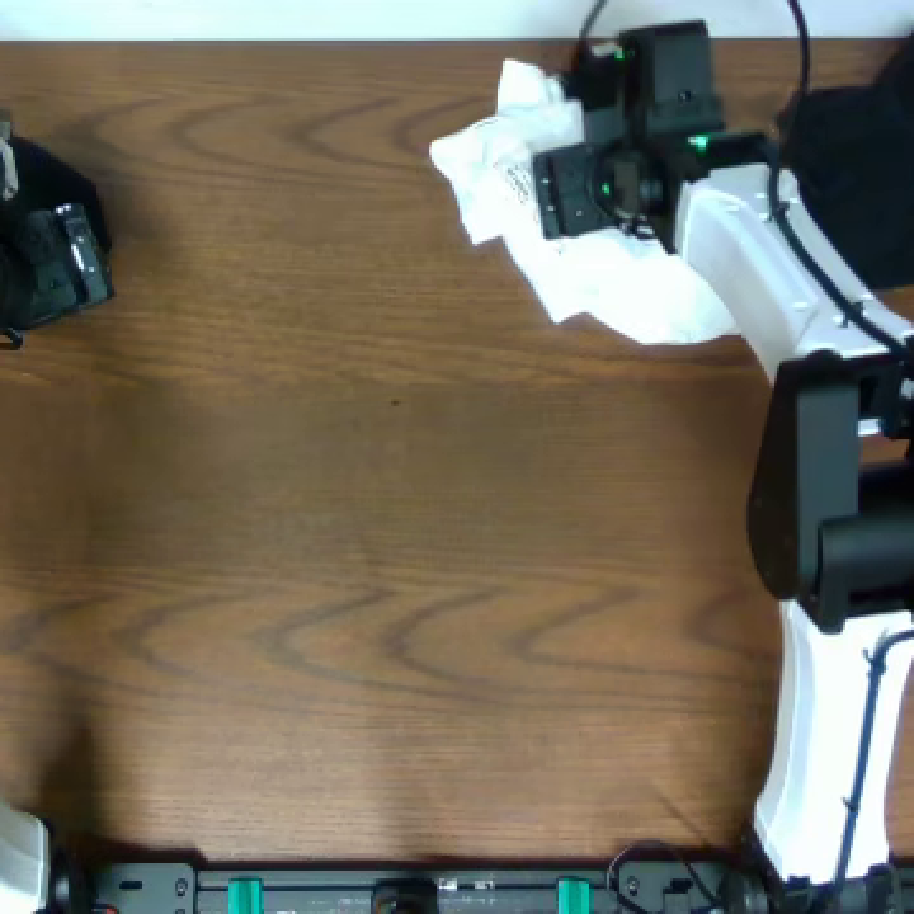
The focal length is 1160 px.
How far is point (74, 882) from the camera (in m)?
0.72
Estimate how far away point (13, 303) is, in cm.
74.0
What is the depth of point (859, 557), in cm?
55.7
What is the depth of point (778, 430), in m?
0.56
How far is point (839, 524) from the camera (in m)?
0.56
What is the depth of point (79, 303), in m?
0.77
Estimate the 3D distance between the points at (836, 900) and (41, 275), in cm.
61.9
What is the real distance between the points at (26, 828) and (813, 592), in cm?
45.4
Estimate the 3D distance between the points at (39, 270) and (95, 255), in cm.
3.9
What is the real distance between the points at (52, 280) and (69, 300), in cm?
1.8
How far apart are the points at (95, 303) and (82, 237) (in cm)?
4.4
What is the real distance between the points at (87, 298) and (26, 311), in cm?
4.1
